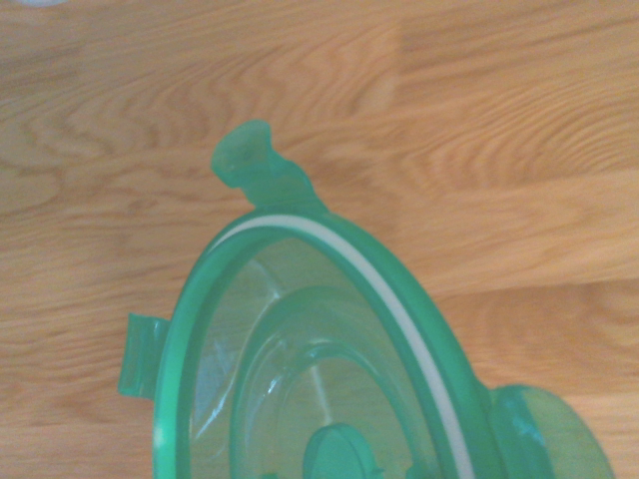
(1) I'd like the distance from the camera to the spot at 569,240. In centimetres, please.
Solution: 29.6
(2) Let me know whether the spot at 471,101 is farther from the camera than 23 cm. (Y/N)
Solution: Y
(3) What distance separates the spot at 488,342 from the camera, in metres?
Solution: 0.295
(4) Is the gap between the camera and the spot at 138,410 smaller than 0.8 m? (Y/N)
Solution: Y
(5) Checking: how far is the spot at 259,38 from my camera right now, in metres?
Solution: 0.355
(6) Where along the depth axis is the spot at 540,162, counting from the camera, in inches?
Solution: 11.9
